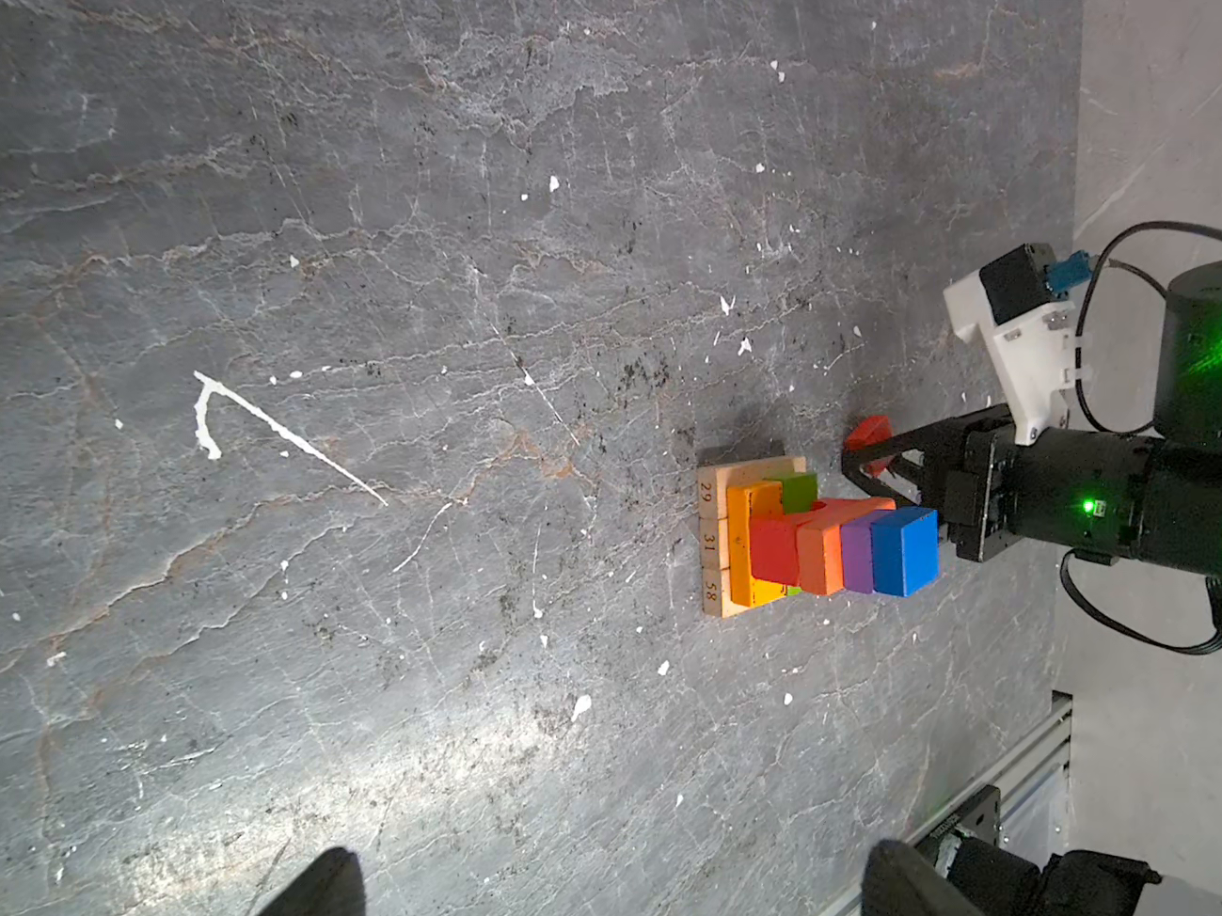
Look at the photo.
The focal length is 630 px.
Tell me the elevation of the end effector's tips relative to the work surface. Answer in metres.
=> about 0.167 meters
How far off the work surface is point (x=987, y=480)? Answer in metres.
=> about 0.098 meters
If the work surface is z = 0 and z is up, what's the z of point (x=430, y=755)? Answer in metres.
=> about 0.000 meters
